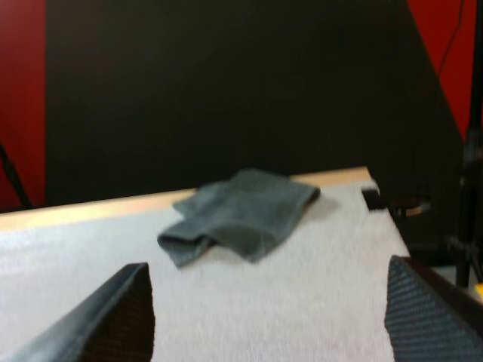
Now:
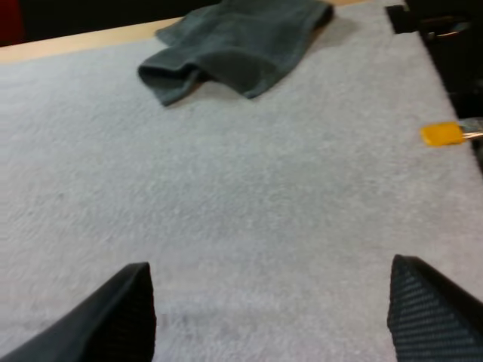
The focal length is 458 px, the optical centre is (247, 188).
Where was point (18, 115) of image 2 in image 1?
[49, 273]
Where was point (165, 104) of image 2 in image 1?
[179, 266]
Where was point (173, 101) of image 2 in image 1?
[185, 263]
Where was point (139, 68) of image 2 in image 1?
[160, 236]
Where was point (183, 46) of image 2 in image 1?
[197, 217]
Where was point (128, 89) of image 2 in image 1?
[147, 252]
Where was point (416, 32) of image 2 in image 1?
[387, 210]
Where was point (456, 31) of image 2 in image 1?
[420, 211]
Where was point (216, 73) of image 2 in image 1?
[223, 241]
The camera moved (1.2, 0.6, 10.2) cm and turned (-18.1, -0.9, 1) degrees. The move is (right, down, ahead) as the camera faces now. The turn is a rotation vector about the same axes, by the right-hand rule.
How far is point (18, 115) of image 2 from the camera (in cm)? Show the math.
In image 1: (49, 273)
Lens distortion: small
Without the rotation = (49, 273) rotated by (18.1, 0.9, -1) degrees = (60, 130)
Shift in x = 60 - 18 = 42 px
Pixels from centre = 60 - 247 = -187 px
Depth = (focal length * move right - pixels from centre * move ahead) / shift = (458 * 1.2 - (-187) * 10.2) / 42 = (549.6 - (-1907.4)) / 42 = 2457 / 42 = 58.5 cm
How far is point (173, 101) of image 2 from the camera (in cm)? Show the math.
In image 1: (185, 263)
Lens distortion: small
Without the rotation = (185, 263) rotated by (18.1, 0.9, -1) degrees = (193, 118)
Shift in x = 193 - 173 = 20 px
Pixels from centre = 193 - 247 = -54 px
Depth = (focal length * move right - pixels from centre * move ahead) / shift = (458 * 1.2 - (-54) * 10.2) / 20 = (549.6 - (-550.8)) / 20 = 1100.4 / 20 = 55.0 cm
